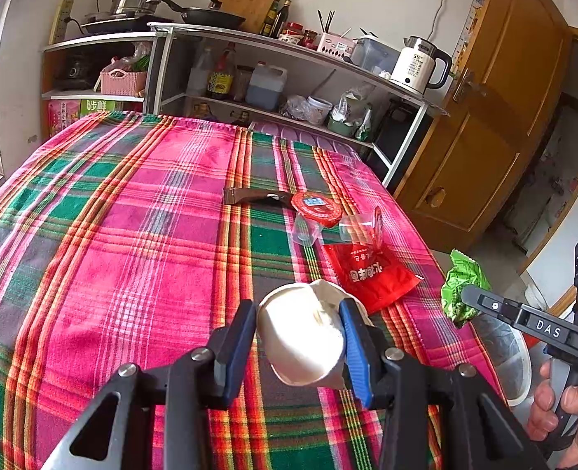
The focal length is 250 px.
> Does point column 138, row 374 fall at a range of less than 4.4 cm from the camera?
No
